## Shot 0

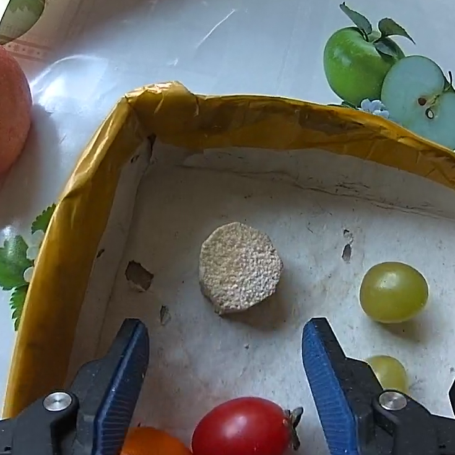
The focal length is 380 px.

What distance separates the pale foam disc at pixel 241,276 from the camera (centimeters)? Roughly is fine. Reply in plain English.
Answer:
Looking through the camera, the pale foam disc at pixel 241,276 is about 13 cm away.
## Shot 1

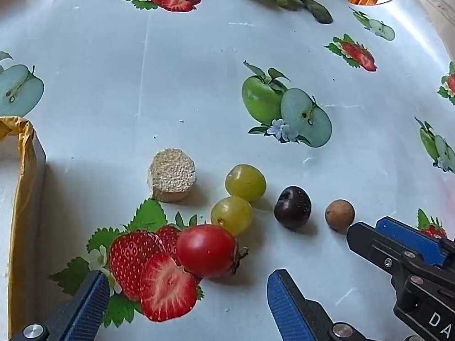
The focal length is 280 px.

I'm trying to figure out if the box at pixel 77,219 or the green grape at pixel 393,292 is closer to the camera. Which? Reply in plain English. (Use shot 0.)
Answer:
Checking the box at pixel 77,219 against the green grape at pixel 393,292, the one with less depth is the box.
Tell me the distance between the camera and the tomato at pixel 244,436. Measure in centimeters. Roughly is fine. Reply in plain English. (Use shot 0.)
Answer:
The tomato at pixel 244,436 has a depth from the camera of 10 cm.
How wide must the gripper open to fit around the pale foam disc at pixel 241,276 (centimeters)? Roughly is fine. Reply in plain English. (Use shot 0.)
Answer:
From the image, the width of the pale foam disc at pixel 241,276 is estimated at 3 cm.
